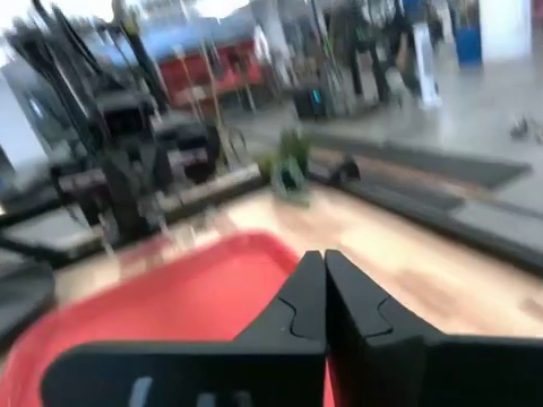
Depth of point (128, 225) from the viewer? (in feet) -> 2.4 ft
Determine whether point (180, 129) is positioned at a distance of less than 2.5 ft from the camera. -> Yes
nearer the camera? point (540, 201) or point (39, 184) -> Point (39, 184)
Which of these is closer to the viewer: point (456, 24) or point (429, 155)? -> Point (429, 155)
